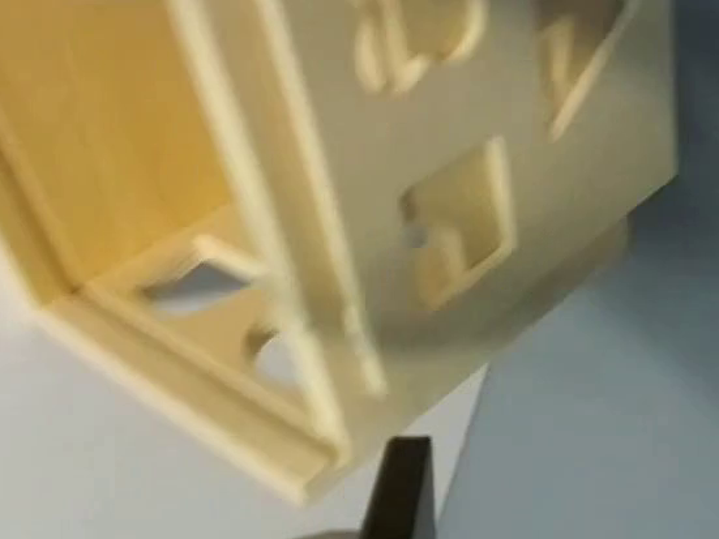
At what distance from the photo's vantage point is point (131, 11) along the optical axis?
1.032 ft

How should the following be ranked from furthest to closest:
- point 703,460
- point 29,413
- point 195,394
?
point 703,460 → point 29,413 → point 195,394

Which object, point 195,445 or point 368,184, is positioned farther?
point 195,445

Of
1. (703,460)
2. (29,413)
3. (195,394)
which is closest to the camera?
(195,394)

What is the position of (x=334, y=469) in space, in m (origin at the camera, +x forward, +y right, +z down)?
(0.248, -0.006, 0.052)

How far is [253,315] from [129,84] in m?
0.083

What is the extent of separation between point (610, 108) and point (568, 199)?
0.030 m

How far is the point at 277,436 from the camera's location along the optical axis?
26.1 cm

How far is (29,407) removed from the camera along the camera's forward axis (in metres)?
0.343

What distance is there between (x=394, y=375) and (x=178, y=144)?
0.437ft

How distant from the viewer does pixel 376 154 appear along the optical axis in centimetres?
22.0

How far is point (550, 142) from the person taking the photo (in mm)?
267

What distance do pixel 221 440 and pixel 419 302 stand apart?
68mm

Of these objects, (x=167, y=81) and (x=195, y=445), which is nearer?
(x=167, y=81)

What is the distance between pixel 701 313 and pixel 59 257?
0.949 feet

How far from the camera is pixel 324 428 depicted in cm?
25.0

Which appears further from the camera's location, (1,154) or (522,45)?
(1,154)

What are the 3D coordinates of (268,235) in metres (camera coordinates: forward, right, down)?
(0.208, -0.018, -0.007)

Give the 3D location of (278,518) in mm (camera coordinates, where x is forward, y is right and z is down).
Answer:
(444, -37, 115)

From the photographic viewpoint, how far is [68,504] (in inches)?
14.37

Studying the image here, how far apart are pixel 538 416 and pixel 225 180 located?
0.887ft

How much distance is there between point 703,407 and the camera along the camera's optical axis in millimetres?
465

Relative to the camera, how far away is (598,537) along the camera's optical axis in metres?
0.549
